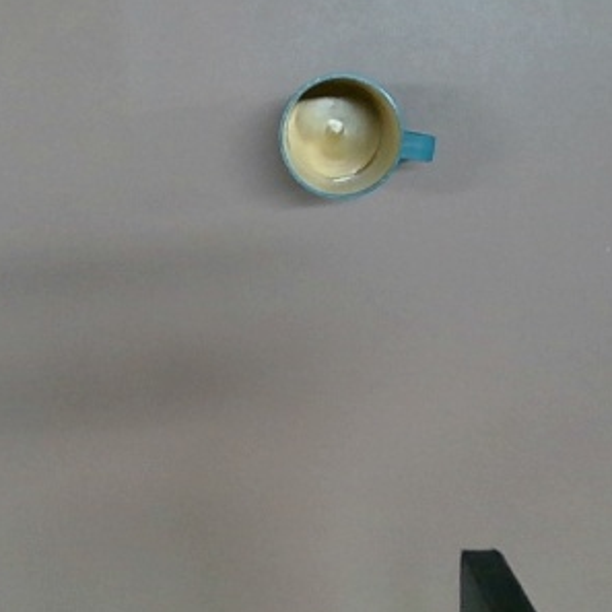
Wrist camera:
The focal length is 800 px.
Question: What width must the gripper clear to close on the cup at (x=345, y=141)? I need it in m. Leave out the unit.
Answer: 0.09

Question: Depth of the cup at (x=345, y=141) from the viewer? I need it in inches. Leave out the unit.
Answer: 24

